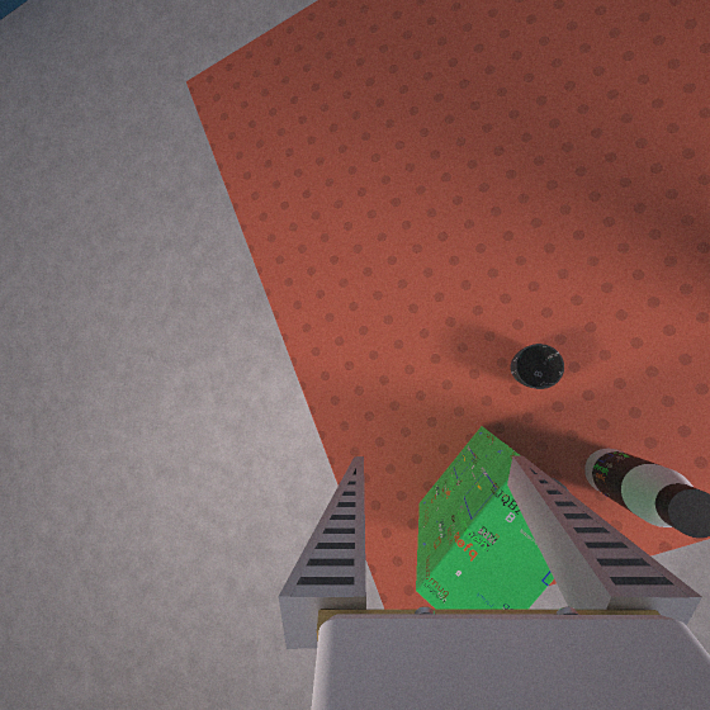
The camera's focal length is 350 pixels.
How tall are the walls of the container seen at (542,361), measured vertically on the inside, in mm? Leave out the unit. 27
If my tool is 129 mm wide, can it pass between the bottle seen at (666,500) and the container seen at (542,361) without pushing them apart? no
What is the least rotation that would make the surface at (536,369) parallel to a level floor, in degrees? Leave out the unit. 0
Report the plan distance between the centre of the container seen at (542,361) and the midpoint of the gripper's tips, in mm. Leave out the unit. 110
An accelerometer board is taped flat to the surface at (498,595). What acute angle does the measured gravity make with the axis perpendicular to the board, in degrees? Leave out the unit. 0
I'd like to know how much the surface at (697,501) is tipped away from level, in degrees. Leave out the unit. 0
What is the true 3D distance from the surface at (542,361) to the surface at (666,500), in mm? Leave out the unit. 142
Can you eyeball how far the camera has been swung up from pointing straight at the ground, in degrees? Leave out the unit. 12
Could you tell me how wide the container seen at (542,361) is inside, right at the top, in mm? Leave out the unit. 38
